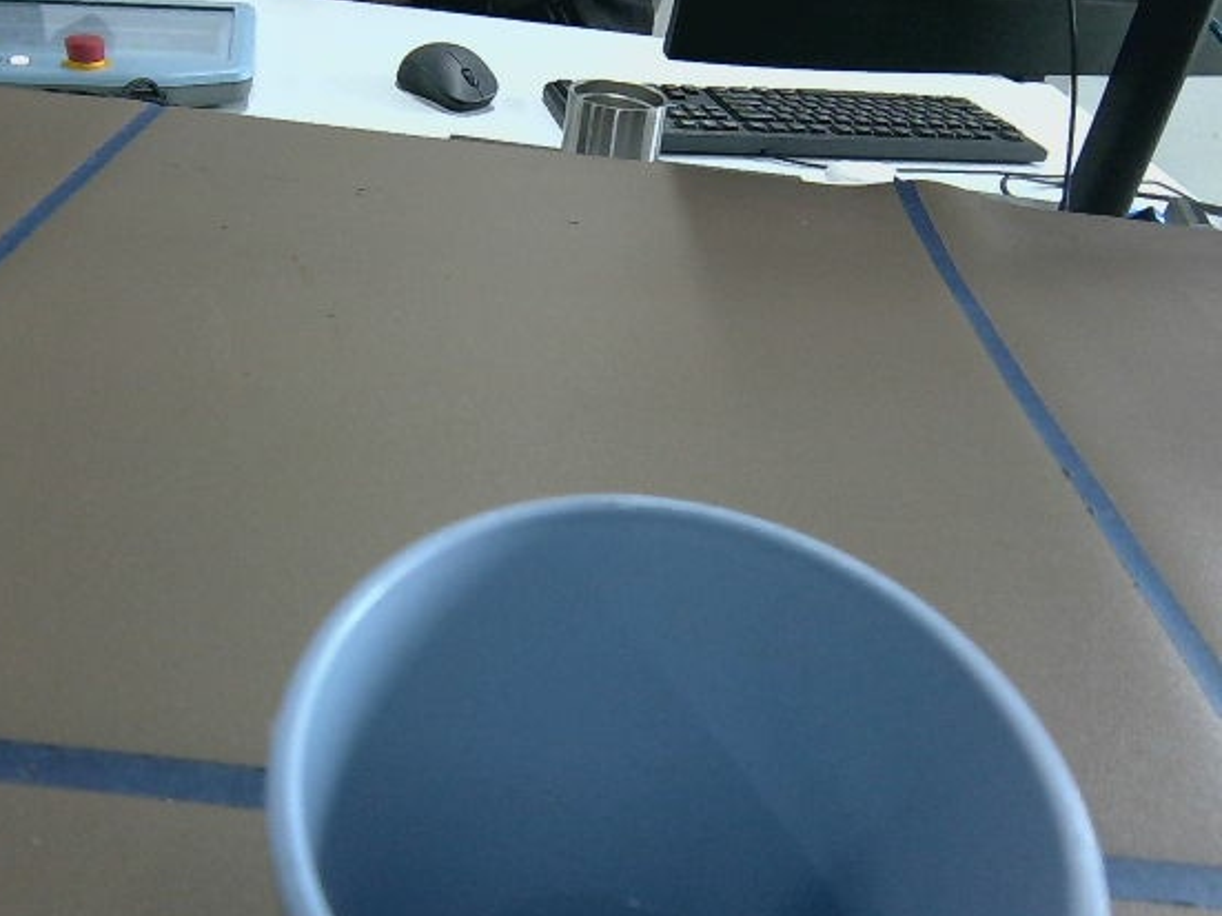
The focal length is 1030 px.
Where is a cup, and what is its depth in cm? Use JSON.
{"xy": [593, 717], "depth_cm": 15.7}
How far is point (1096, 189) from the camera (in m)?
0.63
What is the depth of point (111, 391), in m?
0.33
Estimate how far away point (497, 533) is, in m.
0.14
